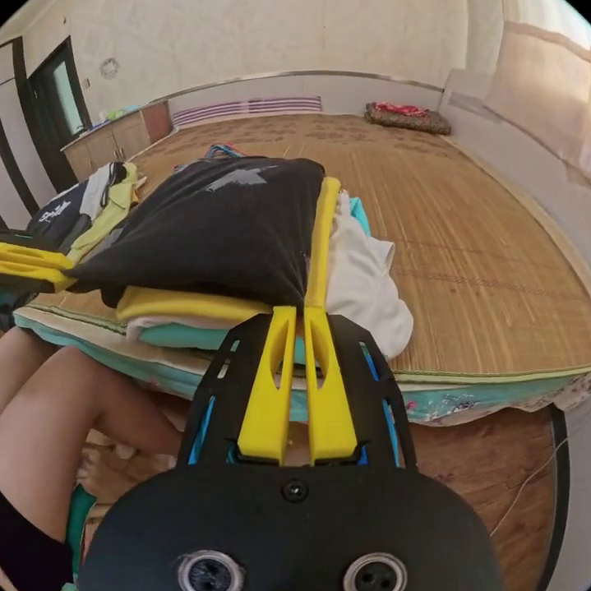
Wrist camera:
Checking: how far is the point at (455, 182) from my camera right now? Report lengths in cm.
60.9 centimetres
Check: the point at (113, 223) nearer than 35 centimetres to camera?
no
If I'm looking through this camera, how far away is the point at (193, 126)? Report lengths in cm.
156.2 centimetres
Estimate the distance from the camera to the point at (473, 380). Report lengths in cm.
23.0 centimetres
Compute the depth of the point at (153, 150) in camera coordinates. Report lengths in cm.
121.1 centimetres
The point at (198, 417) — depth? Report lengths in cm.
6.2 centimetres
